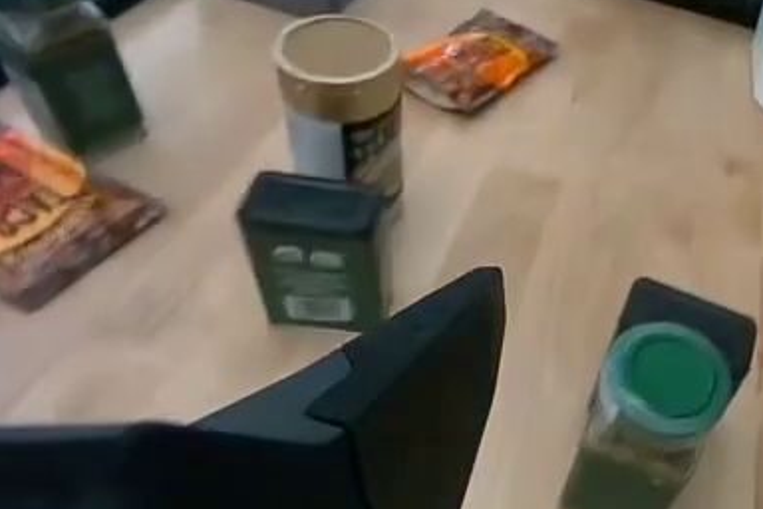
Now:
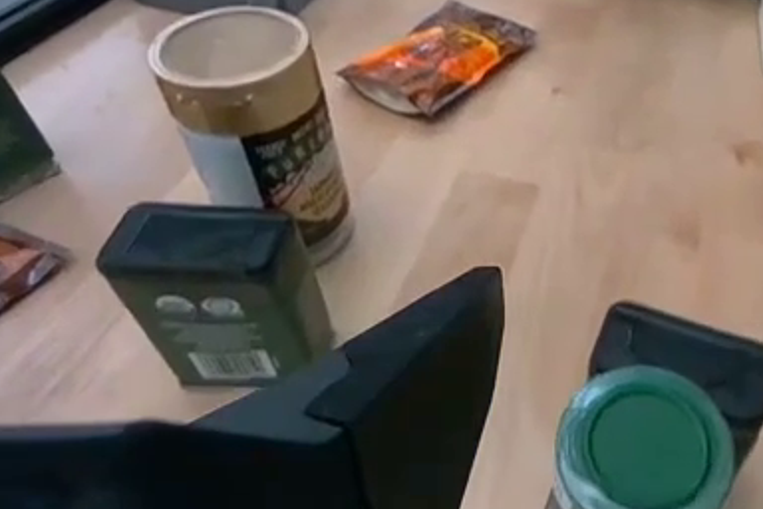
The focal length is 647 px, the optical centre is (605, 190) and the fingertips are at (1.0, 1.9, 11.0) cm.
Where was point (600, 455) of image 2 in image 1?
[638, 378]
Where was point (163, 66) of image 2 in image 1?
[285, 60]
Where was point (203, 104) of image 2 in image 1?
[317, 95]
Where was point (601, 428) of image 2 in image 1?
[638, 361]
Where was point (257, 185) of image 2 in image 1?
[344, 163]
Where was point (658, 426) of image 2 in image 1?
[679, 362]
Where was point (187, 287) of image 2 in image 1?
[302, 240]
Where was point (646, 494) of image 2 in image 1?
[670, 406]
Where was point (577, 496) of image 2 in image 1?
[621, 405]
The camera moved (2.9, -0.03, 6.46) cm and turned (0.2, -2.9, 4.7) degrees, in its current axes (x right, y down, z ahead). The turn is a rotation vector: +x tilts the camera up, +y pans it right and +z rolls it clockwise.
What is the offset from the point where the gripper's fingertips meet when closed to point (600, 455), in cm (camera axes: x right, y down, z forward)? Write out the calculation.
Match in image 1: (638, 378)
Lens distortion: small
With the camera's turn undone = (638, 378) rotated by (-0.2, 2.9, -4.7) degrees = (686, 377)
Shift in x = 686 - 600 = 86 px
Pixels from centre = 686 - 605 = 81 px
Depth = (focal length · move right - pixels from centre · move ahead) / shift = (647 · 2.9 - 81 · 6.46) / 86 = (1876.3 - 523.26) / 86 = 1353.04 / 86 = 15.7 cm
Right of the camera = (x - centre x) · depth / focal length = (600 - 605) · 15.7 / 647 = -0.1 cm
Down from the camera = (y - centre y) · depth / focal length = (455 - 190) · 15.7 / 647 = 6.4 cm
Offset = (right, down, depth) - fingertips = (-0.1, 6.4, 15.7) - (1.0, 1.9, 11.0) = (-1.1, 4.5, 4.7) cm
If I closed now, would that point be between the fingertips? no
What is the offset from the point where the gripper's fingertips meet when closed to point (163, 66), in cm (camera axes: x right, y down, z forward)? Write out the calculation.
Match in image 1: (285, 60)
Lens distortion: small
With the camera's turn undone = (285, 60) rotated by (-0.2, 2.9, -4.7) degrees = (316, 90)
Shift in x = 316 - 163 = 153 px
Pixels from centre = 316 - 605 = -289 px
Depth = (focal length · move right - pixels from centre · move ahead) / shift = (647 · 2.9 - (-289) · 6.46) / 153 = (1876.3 - (-1866.94)) / 153 = 3743.24 / 153 = 24.5 cm
Right of the camera ≈ -16.9 cm
Down from the camera ≈ -4.8 cm
Offset = (right, down, depth) - fingertips = (-16.9, -4.8, 24.5) - (1.0, 1.9, 11.0) = (-17.9, -6.7, 13.5) cm
If I closed now, would that point be between the fingertips? no
